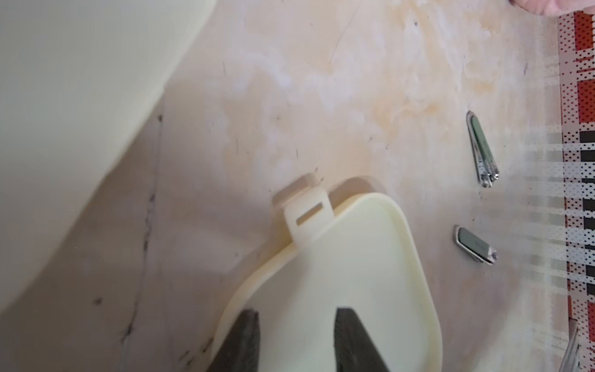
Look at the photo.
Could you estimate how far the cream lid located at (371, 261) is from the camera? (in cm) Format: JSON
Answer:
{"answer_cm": 14.4}
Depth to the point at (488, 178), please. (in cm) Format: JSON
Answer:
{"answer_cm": 23.2}
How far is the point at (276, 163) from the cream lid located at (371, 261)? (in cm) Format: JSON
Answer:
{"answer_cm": 6.9}
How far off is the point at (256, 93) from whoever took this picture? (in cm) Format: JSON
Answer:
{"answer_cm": 10.0}
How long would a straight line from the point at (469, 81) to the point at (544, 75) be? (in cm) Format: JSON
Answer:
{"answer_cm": 26.2}
